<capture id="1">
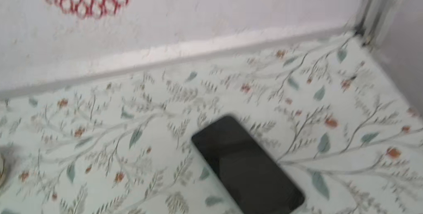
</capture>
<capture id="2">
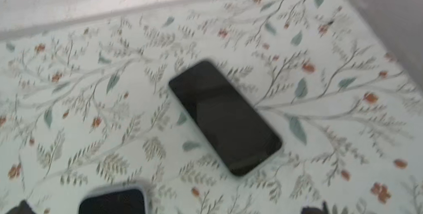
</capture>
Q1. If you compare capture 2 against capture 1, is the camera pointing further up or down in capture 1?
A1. up

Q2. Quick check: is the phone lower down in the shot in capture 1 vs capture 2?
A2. yes

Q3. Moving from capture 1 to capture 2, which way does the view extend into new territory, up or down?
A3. down

